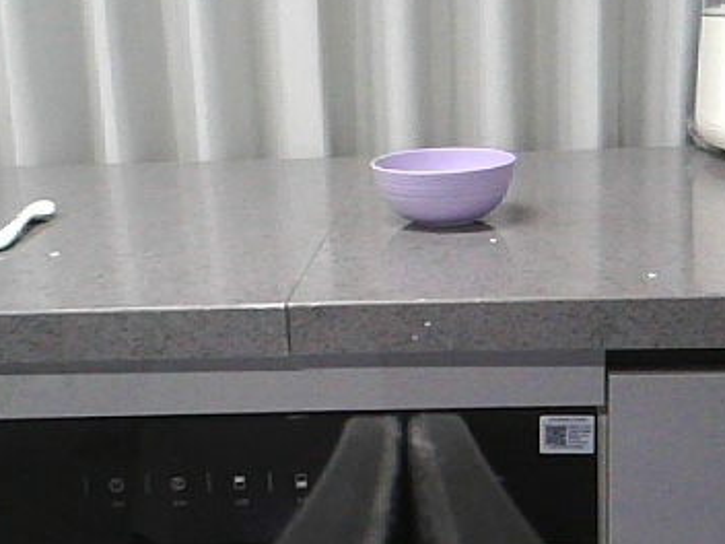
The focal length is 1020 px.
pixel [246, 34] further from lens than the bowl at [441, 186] yep
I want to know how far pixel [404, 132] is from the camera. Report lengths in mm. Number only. 1367
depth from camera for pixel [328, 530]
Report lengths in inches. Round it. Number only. 4
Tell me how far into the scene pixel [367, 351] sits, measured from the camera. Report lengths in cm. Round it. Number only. 74
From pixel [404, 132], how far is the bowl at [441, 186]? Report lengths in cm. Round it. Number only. 48
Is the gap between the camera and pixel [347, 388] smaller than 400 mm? nope
